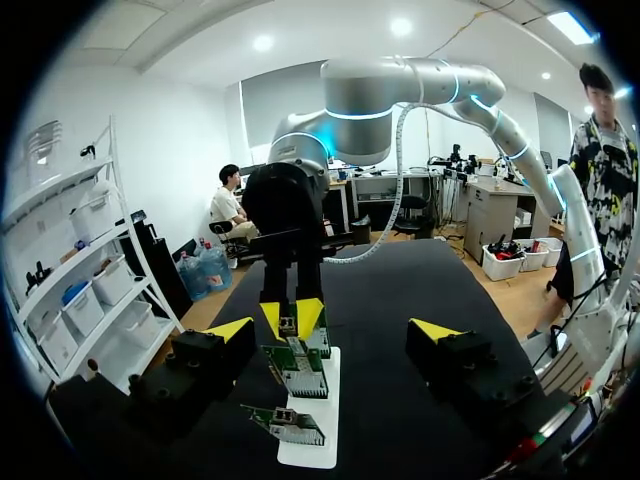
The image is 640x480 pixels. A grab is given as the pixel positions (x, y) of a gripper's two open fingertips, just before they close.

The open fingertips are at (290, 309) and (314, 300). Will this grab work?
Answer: No

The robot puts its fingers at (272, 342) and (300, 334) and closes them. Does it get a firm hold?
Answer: Yes

